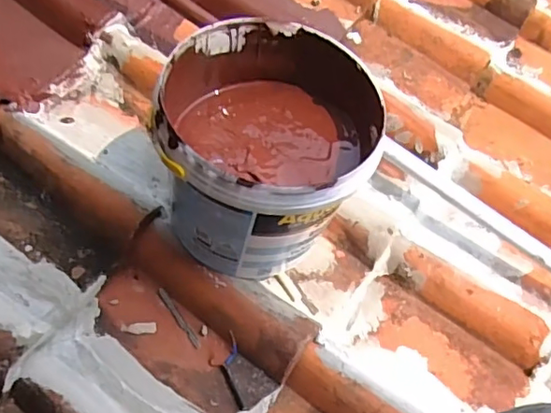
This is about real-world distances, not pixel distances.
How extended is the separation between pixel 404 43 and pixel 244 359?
556mm

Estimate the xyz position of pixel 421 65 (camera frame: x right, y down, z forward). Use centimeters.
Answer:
(22.2, -21.5, 87.3)

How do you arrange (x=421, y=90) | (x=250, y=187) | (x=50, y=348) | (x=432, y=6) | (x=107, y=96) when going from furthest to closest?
(x=432, y=6)
(x=421, y=90)
(x=107, y=96)
(x=50, y=348)
(x=250, y=187)

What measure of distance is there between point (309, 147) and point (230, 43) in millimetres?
130

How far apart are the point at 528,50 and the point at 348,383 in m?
0.684

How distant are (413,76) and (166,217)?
448 mm

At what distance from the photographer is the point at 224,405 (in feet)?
1.905

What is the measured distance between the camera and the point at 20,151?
2.140 ft

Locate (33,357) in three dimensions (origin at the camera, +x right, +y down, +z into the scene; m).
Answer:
(-0.231, 0.144, 0.545)

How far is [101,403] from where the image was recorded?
541 millimetres

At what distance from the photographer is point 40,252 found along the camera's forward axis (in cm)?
62.1

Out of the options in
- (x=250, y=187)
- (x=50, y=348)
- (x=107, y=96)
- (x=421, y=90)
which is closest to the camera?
(x=250, y=187)

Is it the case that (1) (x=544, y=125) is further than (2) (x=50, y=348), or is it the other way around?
(1) (x=544, y=125)

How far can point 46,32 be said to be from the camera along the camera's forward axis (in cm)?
76.0

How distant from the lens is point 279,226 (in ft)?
1.666

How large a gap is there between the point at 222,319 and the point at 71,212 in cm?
20.6

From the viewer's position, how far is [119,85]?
2.477ft

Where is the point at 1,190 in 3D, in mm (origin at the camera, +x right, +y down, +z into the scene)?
(-313, -19, 653)

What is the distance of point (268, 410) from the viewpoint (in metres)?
0.594

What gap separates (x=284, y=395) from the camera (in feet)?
1.988

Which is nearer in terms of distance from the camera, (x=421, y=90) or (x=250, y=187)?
(x=250, y=187)

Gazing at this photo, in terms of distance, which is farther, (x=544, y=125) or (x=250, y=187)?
(x=544, y=125)

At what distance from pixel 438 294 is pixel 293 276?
6.82 inches
